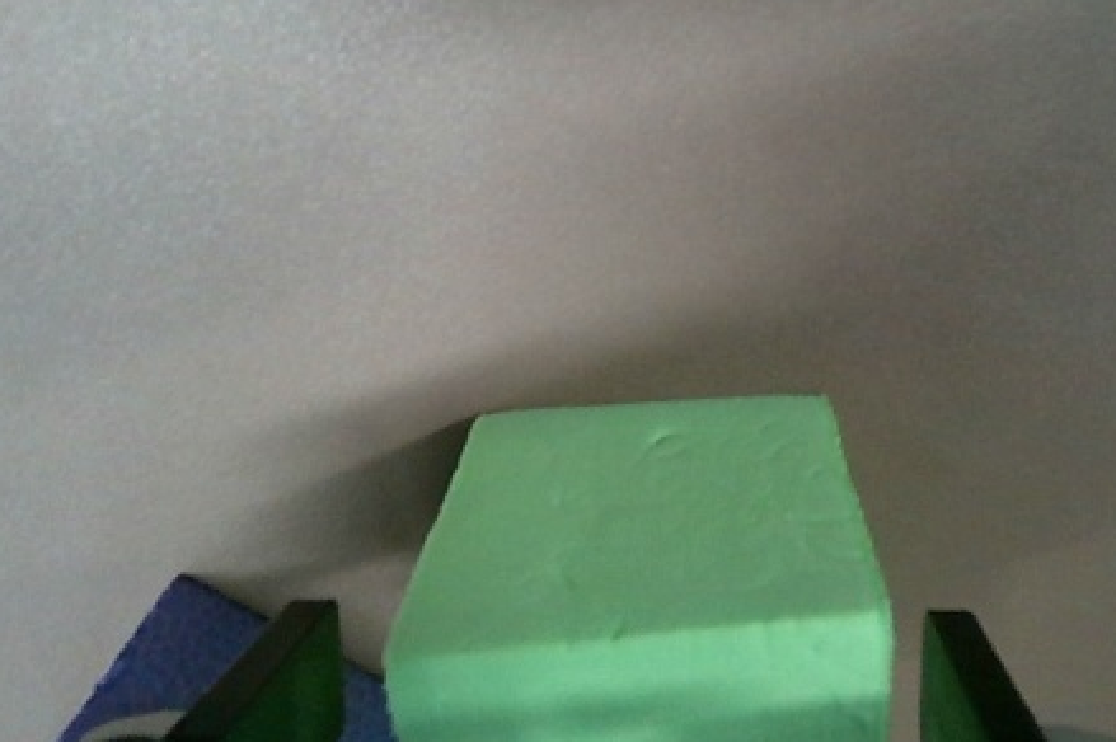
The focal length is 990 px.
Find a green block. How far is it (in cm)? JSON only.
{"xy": [639, 651], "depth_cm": 11.3}
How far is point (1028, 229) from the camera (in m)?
0.16
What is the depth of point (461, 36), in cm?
14.6
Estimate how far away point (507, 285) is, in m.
0.16
